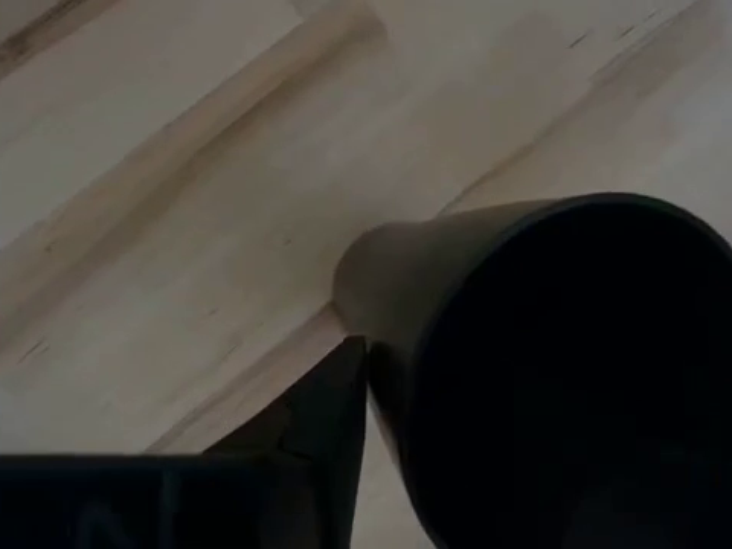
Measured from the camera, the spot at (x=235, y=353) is twenty-one centimetres away.
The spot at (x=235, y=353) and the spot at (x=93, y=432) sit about six centimetres from each other.
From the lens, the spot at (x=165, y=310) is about twenty centimetres away.
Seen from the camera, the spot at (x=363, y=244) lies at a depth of twenty centimetres.
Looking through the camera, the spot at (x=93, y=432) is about twenty centimetres away.
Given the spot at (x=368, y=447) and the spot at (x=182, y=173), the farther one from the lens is the spot at (x=368, y=447).
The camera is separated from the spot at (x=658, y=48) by twenty-three centimetres.
